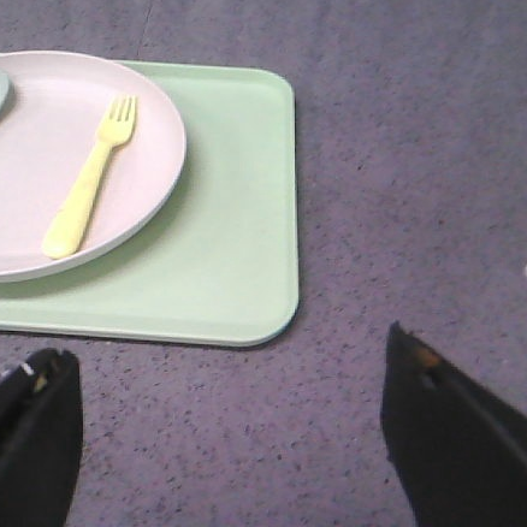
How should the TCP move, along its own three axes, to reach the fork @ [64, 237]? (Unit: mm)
left by 101 mm; down by 68 mm; forward by 249 mm
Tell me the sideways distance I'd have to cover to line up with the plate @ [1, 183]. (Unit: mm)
left by 154 mm
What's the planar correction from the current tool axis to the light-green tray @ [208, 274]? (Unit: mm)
left by 9 mm; down by 86 mm
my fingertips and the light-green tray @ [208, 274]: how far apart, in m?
approximately 0.249 m
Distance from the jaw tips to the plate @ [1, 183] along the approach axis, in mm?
approximately 297 mm
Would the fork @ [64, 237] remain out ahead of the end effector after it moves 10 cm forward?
yes
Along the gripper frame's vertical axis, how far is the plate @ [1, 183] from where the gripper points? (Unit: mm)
down by 47 mm
